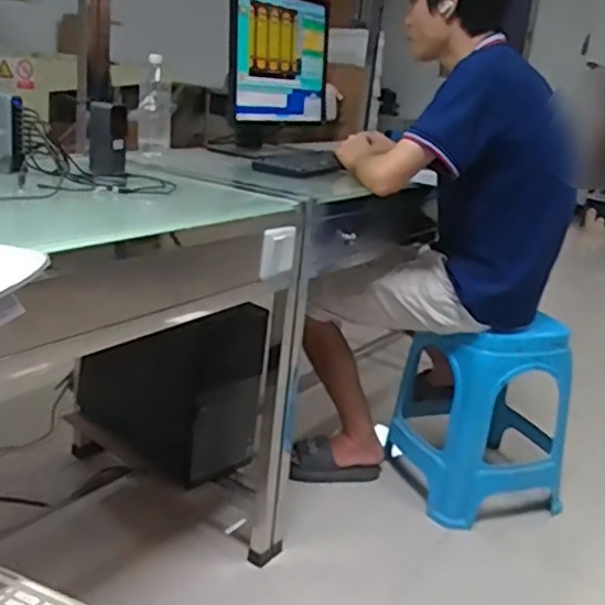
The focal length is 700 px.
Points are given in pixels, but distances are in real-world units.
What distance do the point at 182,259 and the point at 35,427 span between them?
86.4 cm

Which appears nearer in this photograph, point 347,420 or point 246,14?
point 246,14

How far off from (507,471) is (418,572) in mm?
378

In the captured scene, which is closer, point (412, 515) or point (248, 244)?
point (248, 244)

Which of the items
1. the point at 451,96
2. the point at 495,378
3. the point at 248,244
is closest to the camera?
the point at 248,244

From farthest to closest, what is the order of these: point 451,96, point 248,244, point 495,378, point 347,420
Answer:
1. point 347,420
2. point 495,378
3. point 451,96
4. point 248,244

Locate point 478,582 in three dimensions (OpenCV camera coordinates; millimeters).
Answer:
(350, 558, 1435)

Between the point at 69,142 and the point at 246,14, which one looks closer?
the point at 69,142

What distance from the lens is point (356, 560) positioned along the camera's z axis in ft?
4.591

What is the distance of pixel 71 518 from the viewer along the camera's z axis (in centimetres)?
133.6

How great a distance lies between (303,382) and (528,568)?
76.5cm

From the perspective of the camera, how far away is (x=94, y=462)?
5.571ft

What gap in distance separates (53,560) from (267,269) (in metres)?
0.705

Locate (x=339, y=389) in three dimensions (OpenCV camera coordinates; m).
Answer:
(0.091, 0.215, 1.748)

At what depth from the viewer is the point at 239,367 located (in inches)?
65.22

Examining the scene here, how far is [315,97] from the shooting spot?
1.914 metres

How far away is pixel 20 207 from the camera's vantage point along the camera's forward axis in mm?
980

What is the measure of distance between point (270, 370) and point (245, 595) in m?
0.423

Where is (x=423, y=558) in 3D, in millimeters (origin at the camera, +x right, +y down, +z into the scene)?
(242, 513, 1437)

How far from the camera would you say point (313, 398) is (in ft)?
6.680

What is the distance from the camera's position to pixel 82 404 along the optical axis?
1633mm

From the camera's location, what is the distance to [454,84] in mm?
1366

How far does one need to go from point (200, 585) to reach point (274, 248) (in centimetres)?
67.7
